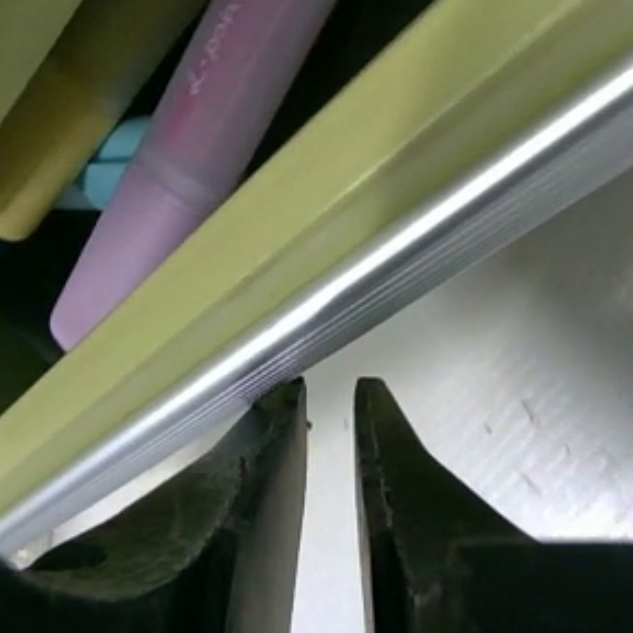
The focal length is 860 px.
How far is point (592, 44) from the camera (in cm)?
7.5
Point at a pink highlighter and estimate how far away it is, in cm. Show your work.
Pixel: (266, 16)
Edge pixels: (184, 56), (276, 106)
Apparent size = sqrt((276 - 184)^2 + (106 - 56)^2) = 105 px
Actual size: about 1.8 cm
Distance = focal length * actual size / apparent size = 860 * 1.8 / 105 = 14.7 cm
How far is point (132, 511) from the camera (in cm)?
8.9
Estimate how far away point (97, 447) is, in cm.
14.0
